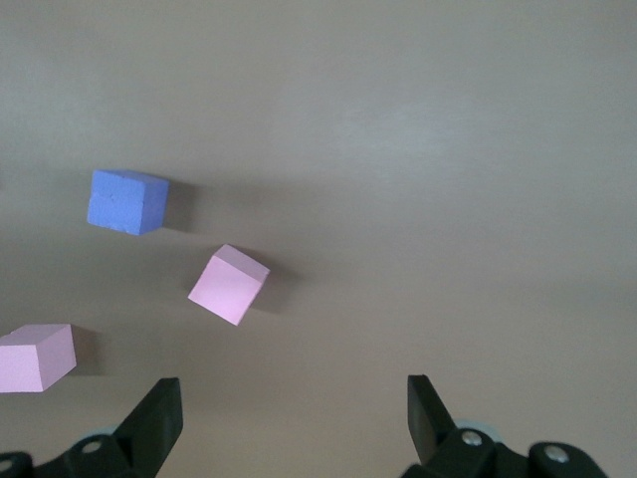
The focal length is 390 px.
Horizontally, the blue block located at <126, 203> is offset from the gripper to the left.
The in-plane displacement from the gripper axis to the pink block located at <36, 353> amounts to 0.31m left and 0.10m down.
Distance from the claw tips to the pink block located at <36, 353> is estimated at 0.42m.
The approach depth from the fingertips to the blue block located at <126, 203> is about 0.25m.
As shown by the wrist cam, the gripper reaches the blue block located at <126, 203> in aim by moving up.
